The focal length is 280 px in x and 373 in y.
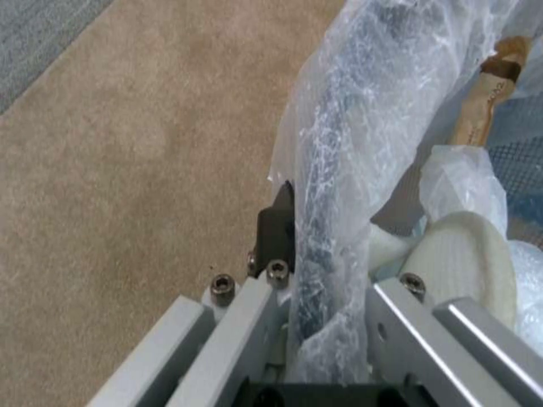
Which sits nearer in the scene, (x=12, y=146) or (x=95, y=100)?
(x=12, y=146)

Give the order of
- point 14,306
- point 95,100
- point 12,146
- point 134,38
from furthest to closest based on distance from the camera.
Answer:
1. point 134,38
2. point 95,100
3. point 12,146
4. point 14,306

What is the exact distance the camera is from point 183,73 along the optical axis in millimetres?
545

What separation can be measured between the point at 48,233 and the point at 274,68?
0.464 meters

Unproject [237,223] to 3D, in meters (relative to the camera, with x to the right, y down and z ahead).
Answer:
(-0.053, 0.023, 0.444)

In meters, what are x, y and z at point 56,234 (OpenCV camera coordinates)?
(-0.300, 0.032, 0.384)

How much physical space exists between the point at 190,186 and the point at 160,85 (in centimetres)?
18.1

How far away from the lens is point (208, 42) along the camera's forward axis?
23.37 inches

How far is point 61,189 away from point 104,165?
6.3 cm

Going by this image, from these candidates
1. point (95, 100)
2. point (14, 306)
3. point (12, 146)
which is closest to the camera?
point (14, 306)

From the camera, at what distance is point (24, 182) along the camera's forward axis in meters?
0.404

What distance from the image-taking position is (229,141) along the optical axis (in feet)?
1.652

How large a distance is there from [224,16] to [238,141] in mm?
278

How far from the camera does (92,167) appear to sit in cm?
43.3

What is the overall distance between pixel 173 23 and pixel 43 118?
290mm

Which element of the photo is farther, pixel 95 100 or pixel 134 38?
pixel 134 38

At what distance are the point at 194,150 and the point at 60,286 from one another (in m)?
0.243

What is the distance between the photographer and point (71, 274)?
0.369 metres

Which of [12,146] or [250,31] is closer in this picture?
[12,146]

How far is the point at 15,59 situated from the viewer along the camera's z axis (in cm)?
48.8

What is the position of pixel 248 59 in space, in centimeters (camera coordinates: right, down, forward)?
(-4.7, -23.5, 59.5)

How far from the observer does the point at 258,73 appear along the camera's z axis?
0.586m

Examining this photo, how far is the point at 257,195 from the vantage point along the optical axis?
18.50 inches
